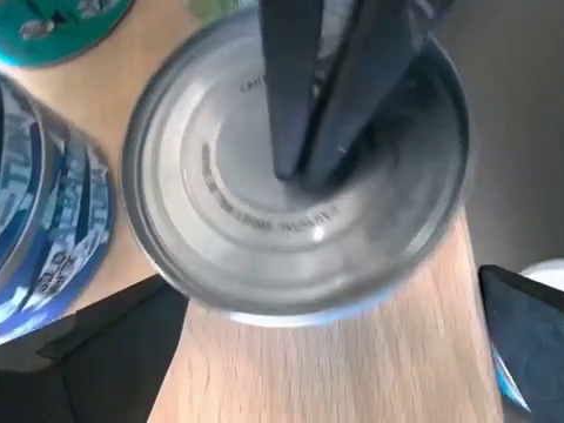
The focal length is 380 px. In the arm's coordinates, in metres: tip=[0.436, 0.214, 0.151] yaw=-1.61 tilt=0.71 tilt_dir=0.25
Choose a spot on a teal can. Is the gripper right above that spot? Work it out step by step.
Teal can: pixel (28, 33)
Spot straight below the gripper: (334, 281)
Offset right in the image ≈ -0.109 m
Offset up in the image ≈ 0.092 m
Image right, in the arm's axes = (cos(yaw), sin(yaw)) = (cos(-1.61), sin(-1.61)) = (-0.039, -0.999)
Image up, in the arm's axes = (-sin(yaw), cos(yaw)) = (0.999, -0.039)
Move = offset right * image right + offset up * image up = -0.109 * (-0.039, -0.999) + 0.092 * (0.999, -0.039) = (0.096, 0.105) m
New position = tip + move = (0.436, 0.214) + (0.096, 0.105) = (0.532, 0.319) m
Distance to move = sqrt(0.096^2 + 0.105^2) = 0.142 m
Lined up (within 0.02 m)? 0.142 >= 0.02, so no
